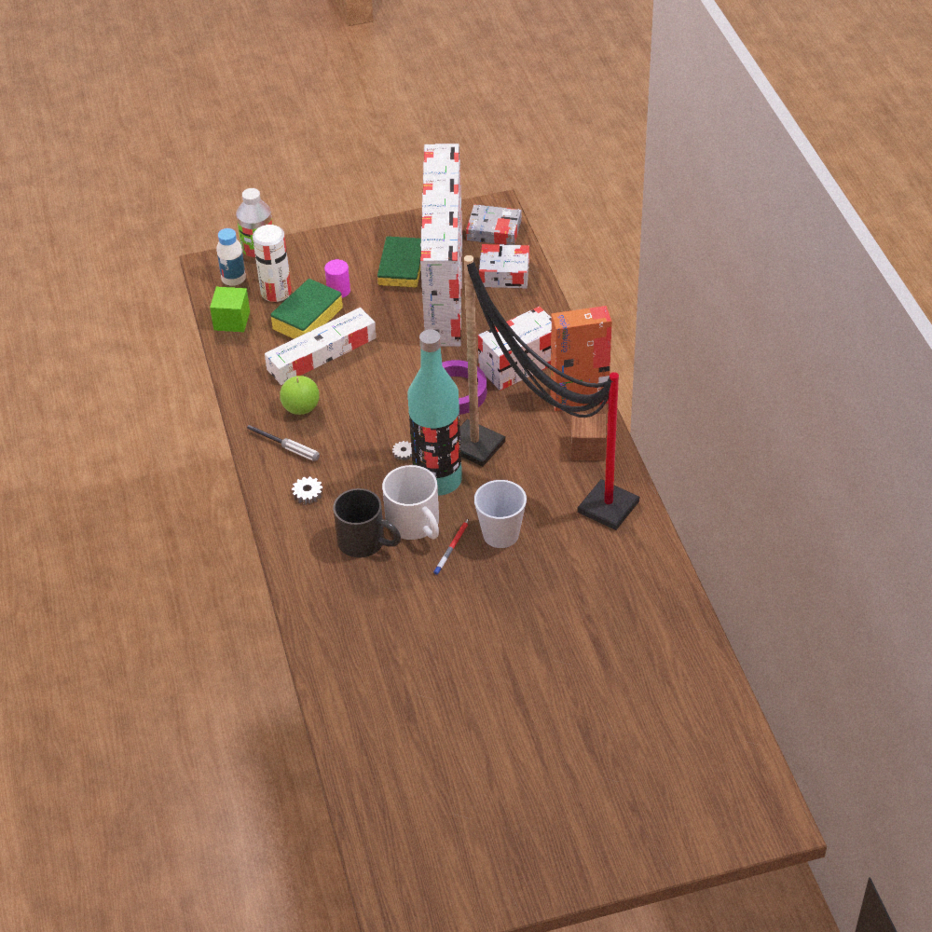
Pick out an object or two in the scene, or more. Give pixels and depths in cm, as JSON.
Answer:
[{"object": "box", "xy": [581, 349], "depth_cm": 292.2}, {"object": "mug", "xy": [362, 524], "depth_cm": 275.9}]

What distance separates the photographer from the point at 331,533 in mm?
2847

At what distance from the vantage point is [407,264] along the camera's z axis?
323.2 cm

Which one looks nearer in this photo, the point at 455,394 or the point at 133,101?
the point at 455,394

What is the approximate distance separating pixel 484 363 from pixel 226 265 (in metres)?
0.500

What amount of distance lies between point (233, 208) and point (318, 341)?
1763 mm

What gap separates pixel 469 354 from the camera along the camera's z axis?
9.223 feet

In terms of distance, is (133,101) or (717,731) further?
(133,101)

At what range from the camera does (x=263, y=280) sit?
317.4cm

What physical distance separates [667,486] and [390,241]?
864 millimetres

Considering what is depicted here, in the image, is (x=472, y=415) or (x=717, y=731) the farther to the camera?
(x=472, y=415)

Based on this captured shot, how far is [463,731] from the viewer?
102.08 inches

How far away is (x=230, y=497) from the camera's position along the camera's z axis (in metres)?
4.075

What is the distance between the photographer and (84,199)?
4.791 metres

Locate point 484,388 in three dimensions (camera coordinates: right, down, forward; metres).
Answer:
(0.029, -0.126, 3.019)

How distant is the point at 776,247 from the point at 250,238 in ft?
3.036

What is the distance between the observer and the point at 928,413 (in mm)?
2469

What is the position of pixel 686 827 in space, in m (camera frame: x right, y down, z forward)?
(0.292, 0.479, 2.478)
